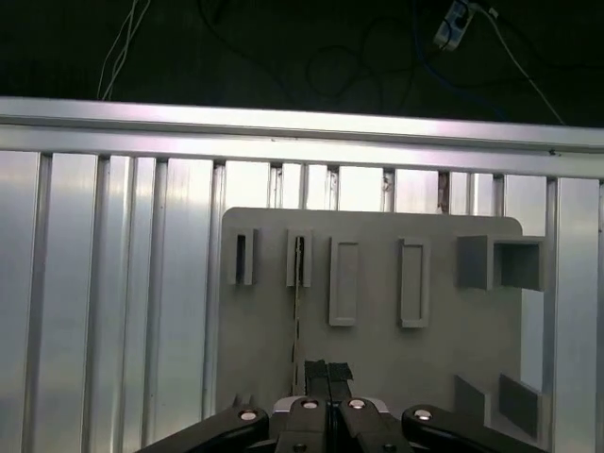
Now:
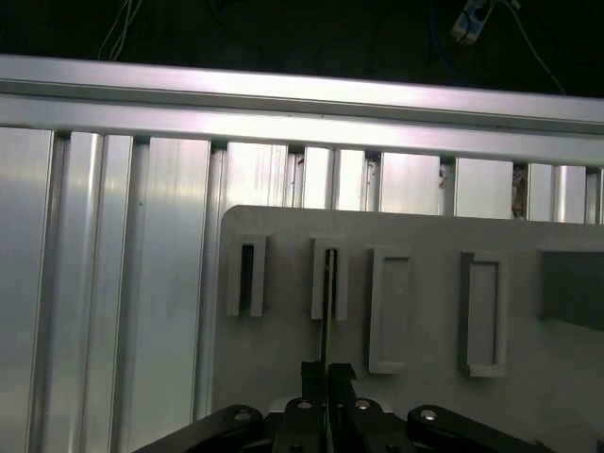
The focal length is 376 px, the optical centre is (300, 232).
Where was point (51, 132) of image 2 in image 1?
[96, 156]
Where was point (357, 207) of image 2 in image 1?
[322, 206]
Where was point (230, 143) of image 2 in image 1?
[227, 161]
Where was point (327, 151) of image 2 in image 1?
[300, 166]
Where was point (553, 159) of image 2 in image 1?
[468, 169]
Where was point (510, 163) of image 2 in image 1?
[435, 172]
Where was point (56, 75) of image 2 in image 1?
[99, 114]
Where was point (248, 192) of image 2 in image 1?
[241, 197]
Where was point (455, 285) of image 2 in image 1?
[393, 262]
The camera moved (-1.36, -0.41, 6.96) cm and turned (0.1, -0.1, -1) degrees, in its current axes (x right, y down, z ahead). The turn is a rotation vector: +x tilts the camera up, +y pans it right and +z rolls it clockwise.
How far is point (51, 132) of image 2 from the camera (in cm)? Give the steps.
Match in image 1: (96, 156)
Lens distortion: small
With the camera's turn undone = (96, 156) rotated by (-0.1, 0.1, 1) degrees = (98, 153)
Disparity in x = 98 - 51 = 47 px
Pixels from centre = 98 - 300 = -202 px
Depth = (focal length × move right - pixels from centre × move ahead) / disparity = (376 × (-1.36) - (-202) × 6.96) / 47 = (-511.36 - (-1405.92)) / 47 = 894.56 / 47 = 19.0 cm
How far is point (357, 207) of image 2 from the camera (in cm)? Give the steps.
Match in image 1: (322, 206)
Lens distortion: small
With the camera's turn undone = (322, 206) rotated by (-0.1, 0.1, 1) degrees = (323, 207)
Disparity in x = 323 - 357 = -34 px
Pixels from centre = 323 - 300 = 23 px
Depth = (focal length × move right - pixels from centre × move ahead) / disparity = (376 × (-1.36) - 23 × 6.96) / (-34) = (-511.36 - 160.08) / (-34) = -671.44 / (-34) = 19.7 cm
